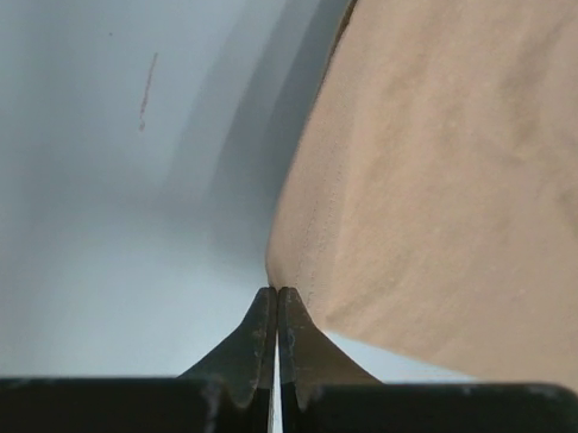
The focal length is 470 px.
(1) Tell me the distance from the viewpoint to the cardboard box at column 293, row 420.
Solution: This photo doesn't show any cardboard box.
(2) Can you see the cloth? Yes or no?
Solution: Yes
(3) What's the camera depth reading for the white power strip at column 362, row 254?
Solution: I'd need a view that shows the white power strip, and this one doesn't.
